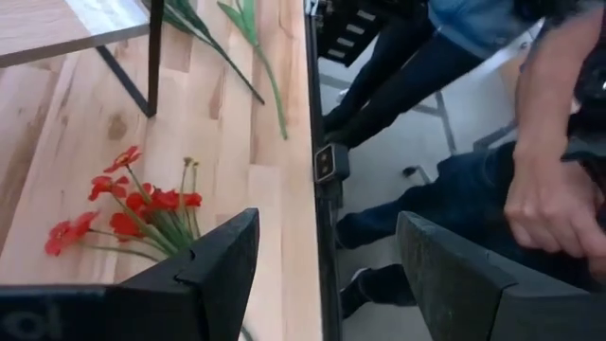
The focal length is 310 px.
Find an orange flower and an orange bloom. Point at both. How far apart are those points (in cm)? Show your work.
Orange flower: at (127, 157), depth ≈ 28.9 cm
Orange bloom: at (68, 231), depth ≈ 28.0 cm
Offset across the image ≈ 8.5 cm
Depth offset = 28.9 - 28.0 = 0.9 cm
Straight-line distance = √(offset across the image² + depth offset²) = √(8.5² + 0.9²) = 8.5 cm
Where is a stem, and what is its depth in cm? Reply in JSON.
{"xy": [258, 46], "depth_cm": 48.1}
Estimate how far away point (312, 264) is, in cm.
39.3
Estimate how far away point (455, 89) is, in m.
2.383
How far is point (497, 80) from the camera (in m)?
2.740
